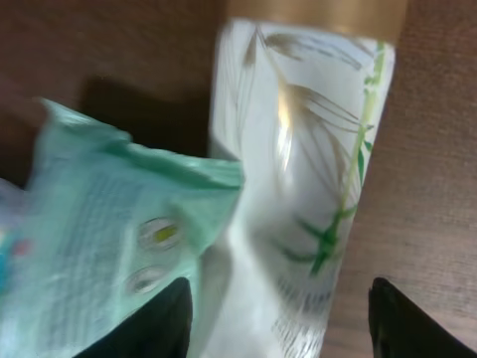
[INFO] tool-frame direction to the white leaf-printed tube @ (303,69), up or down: Up.
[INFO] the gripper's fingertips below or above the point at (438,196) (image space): Below.
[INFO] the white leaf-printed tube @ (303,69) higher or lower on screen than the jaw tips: Higher.
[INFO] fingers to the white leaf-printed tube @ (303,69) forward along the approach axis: 1.9 centimetres.
